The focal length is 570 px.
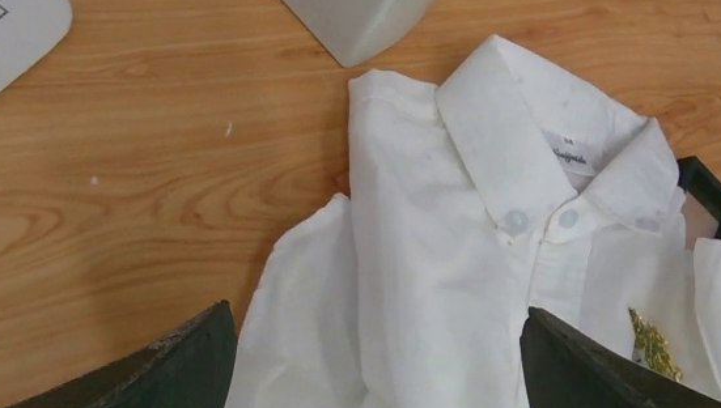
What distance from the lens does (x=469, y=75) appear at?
0.997ft

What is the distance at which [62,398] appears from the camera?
0.281 ft

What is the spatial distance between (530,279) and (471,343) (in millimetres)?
55

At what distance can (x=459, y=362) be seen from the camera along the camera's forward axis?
25.8cm

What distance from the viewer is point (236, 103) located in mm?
281

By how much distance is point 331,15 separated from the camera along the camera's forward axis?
281mm

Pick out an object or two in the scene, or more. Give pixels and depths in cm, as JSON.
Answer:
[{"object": "brooch", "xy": [650, 344], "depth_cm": 29.0}]

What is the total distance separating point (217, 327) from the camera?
130 millimetres

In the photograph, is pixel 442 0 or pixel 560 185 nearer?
pixel 560 185

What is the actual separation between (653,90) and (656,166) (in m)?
0.09

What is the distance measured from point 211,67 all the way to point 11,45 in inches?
3.23

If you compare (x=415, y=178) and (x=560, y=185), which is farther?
(x=560, y=185)

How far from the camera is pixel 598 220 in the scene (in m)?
0.31

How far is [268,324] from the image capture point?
249 mm

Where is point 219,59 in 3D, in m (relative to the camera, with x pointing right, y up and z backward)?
(-0.068, 0.069, -0.283)

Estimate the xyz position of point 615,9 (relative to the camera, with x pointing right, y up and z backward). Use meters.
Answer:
(0.177, 0.134, -0.394)

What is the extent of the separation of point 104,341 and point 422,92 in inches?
7.83

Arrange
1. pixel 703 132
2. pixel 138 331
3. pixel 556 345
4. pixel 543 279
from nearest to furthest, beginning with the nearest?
1. pixel 556 345
2. pixel 138 331
3. pixel 543 279
4. pixel 703 132
